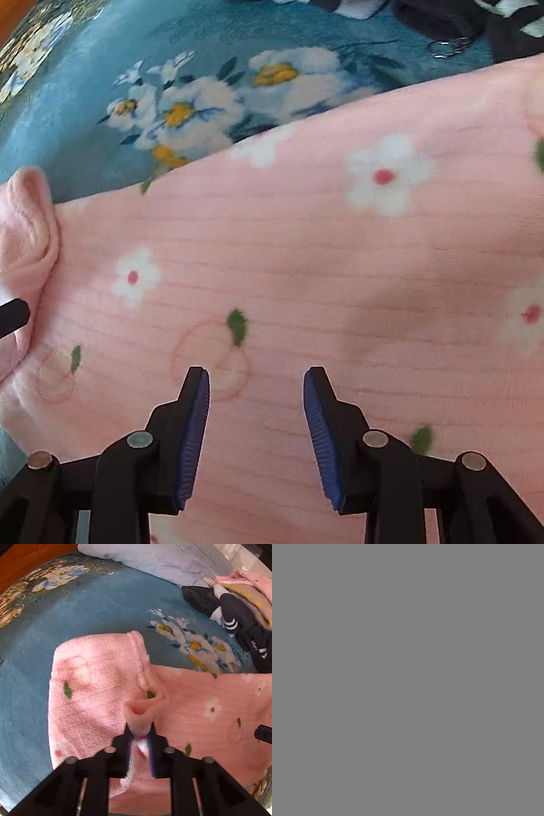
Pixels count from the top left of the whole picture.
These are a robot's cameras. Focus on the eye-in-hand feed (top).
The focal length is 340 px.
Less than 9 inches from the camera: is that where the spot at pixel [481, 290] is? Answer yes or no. Yes.
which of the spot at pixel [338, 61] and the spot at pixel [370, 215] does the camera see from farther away The spot at pixel [338, 61].
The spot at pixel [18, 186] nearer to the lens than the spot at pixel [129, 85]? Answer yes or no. Yes.
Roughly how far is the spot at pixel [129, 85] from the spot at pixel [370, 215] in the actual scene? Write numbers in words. Ten inches.
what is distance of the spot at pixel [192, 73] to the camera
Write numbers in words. Nine inches.
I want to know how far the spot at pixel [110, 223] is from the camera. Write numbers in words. Eight inches.
